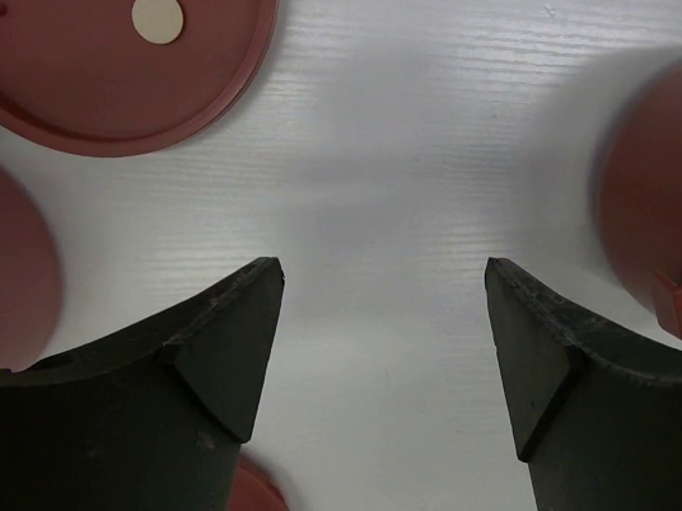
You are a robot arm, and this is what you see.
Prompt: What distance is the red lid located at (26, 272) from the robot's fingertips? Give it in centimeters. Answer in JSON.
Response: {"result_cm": 17.0}

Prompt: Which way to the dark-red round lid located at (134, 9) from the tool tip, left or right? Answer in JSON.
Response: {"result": "left"}

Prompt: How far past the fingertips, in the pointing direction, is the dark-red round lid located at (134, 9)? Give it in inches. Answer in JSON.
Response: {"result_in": 4.4}

